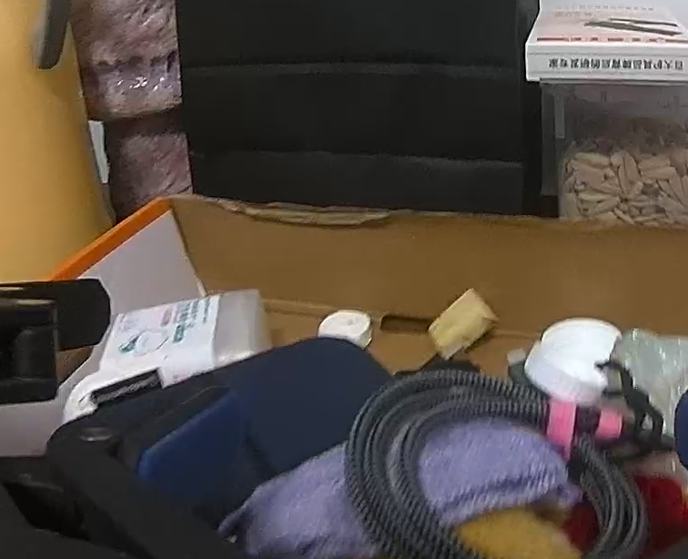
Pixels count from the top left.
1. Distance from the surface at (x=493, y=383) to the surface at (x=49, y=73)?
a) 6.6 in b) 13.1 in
b
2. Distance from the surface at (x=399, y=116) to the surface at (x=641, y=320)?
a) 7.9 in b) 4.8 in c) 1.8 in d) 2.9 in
a
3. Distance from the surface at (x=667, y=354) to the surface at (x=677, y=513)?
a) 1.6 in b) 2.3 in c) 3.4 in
b
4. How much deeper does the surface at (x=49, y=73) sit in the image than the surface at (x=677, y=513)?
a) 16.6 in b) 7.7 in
b
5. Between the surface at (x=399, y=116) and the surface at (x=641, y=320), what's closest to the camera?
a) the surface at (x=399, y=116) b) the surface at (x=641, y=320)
b
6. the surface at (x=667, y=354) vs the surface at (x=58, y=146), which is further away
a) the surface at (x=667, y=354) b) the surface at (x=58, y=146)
b
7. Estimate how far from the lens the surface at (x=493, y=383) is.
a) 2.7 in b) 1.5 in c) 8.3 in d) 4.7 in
c
